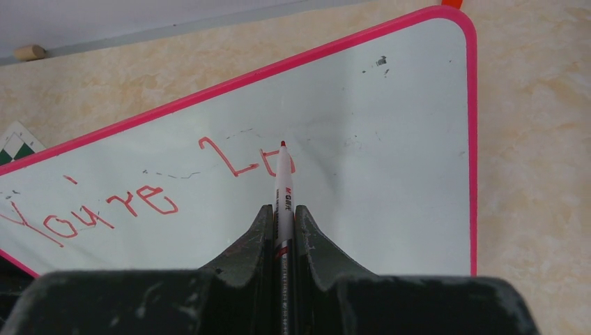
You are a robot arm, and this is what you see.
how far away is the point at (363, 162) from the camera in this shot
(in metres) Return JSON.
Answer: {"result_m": 0.221}
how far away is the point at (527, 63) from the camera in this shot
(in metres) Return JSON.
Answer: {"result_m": 0.367}
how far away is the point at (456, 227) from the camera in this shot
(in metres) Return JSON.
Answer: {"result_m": 0.262}
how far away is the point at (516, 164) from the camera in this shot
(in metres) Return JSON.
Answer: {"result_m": 0.351}
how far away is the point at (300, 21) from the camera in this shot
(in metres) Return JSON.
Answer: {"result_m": 0.455}
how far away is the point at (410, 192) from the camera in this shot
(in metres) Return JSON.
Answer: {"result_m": 0.238}
